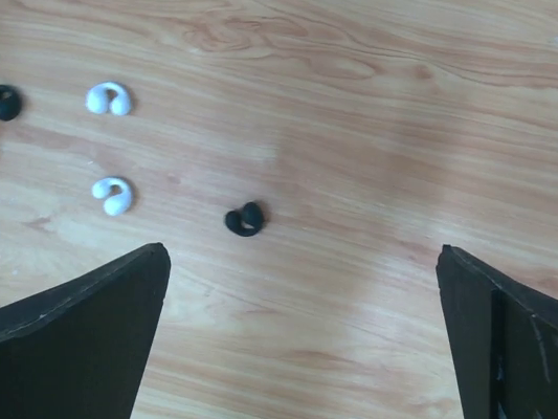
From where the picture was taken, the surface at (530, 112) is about 27 centimeters away.
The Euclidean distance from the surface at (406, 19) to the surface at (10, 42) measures 28 centimeters.
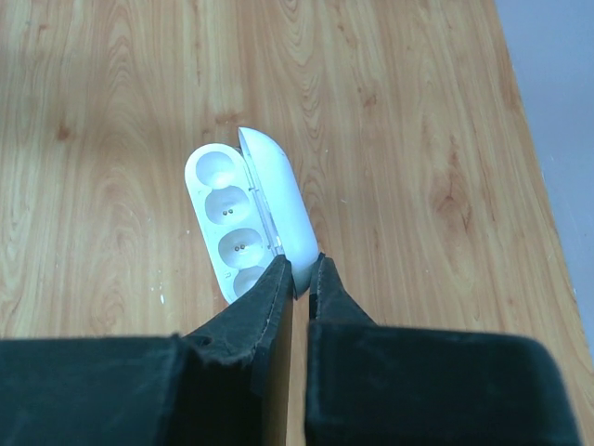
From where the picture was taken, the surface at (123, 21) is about 47 centimeters away.
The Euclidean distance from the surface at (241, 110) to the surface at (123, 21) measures 17 centimeters.
